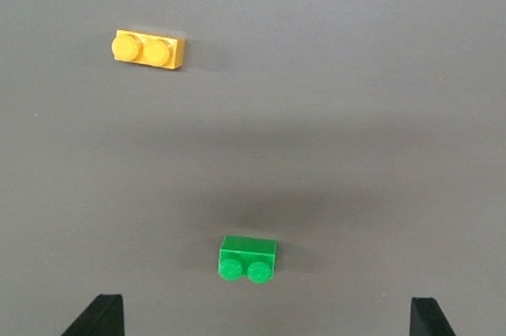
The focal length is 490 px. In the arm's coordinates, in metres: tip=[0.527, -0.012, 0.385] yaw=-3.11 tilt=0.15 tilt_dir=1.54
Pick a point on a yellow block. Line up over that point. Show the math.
Yellow block: at (143, 49)
Where the gripper would land: (294, 97)
Gap right in the image ≈ -0.151 m
Gap up in the image ≈ 0.061 m
Image right, in the arm's axes = (cos(yaw), sin(yaw)) = (cos(-3.11), sin(-3.11)) = (-1.000, -0.032)
Image up, in the arm's axes = (-sin(yaw), cos(yaw)) = (0.032, -1.000)
Move = gap right · image right + gap up · image up = -0.151 · (-1.000, -0.032) + 0.061 · (0.032, -1.000) = (0.153, -0.056) m
Target = tip + move = (0.527, -0.012) + (0.153, -0.056) = (0.680, -0.068) m
Distance to move = √(0.153² + (-0.056)²) = 0.163 m
Lined up already (within 0.02 m)? 0.163 ≥ 0.02, so no
